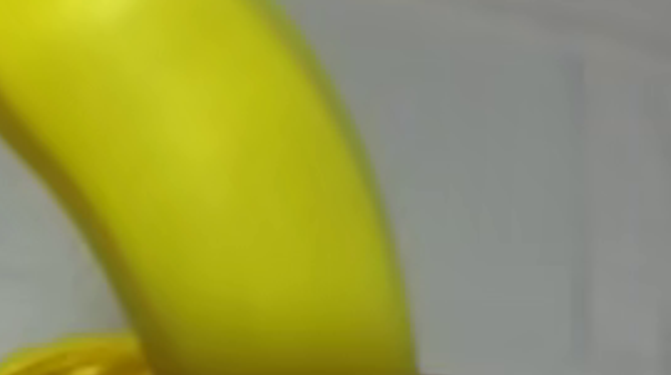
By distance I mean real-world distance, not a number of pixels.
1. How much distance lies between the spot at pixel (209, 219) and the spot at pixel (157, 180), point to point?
Approximately 0.7 centimetres.
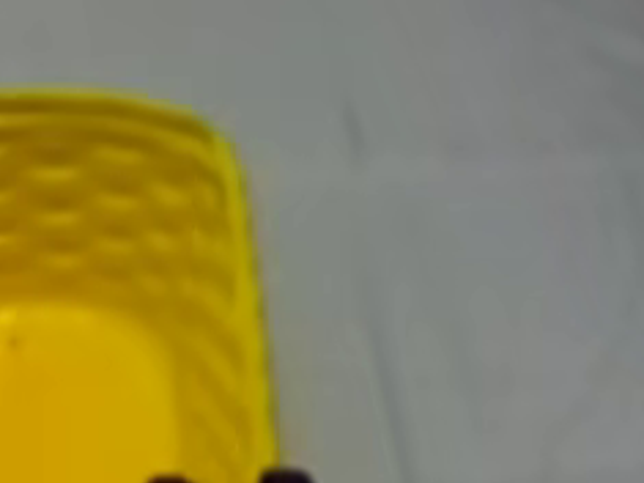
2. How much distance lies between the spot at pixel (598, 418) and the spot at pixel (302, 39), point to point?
Approximately 25.5 centimetres.
